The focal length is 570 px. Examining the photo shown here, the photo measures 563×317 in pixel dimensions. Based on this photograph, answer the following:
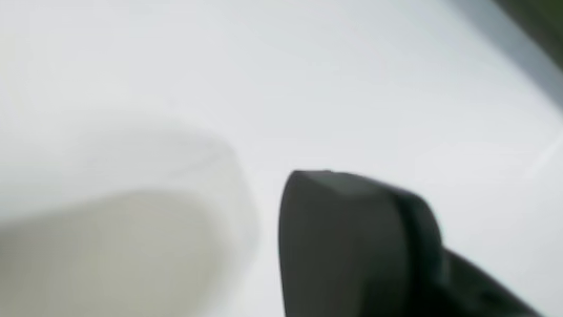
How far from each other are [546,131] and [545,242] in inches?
1.11

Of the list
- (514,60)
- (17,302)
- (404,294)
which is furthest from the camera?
(514,60)

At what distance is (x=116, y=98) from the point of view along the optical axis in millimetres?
122

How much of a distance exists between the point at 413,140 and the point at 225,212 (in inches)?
1.93

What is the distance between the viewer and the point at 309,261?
0.309 feet

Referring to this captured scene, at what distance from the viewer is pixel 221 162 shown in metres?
0.131

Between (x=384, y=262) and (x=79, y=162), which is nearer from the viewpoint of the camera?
(x=384, y=262)

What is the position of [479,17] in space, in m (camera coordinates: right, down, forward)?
(0.045, -0.033, 0.158)

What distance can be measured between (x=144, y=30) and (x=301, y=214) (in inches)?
2.17

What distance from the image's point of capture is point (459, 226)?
15.5cm

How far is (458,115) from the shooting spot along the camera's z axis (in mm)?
155

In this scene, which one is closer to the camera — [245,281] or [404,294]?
[404,294]

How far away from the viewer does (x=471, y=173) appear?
0.156 metres

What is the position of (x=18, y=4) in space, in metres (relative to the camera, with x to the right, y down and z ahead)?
(-0.054, -0.032, 0.114)

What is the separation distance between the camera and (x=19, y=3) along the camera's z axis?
0.114 m

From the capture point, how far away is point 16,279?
0.372 feet

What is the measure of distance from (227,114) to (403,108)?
43mm

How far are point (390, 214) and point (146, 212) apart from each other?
6.1cm

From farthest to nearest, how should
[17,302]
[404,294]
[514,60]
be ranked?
[514,60] → [17,302] → [404,294]

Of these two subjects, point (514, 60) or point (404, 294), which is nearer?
point (404, 294)

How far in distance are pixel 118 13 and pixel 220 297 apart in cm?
6.7

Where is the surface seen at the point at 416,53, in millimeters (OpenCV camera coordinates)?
(30, -24, 151)

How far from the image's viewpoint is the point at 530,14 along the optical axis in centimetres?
16.4
